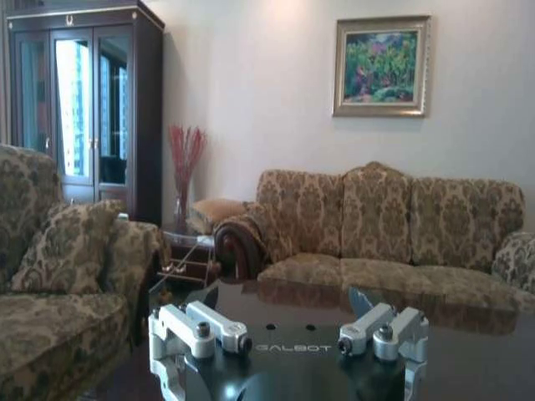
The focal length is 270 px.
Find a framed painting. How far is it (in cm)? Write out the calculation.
Location: (381, 52)
Edge pixels: (336, 65), (428, 66)
Apparent size = √((428 - 336)² + (66 - 65)²) = 92 px
Actual size ≈ 78.1 cm
Distance from the camera = focal length · actual size / apparent size = 270 · 78.1 / 92 = 229.2 cm
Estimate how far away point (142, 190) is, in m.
2.661
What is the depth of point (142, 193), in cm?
266.3
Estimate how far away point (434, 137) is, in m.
2.362
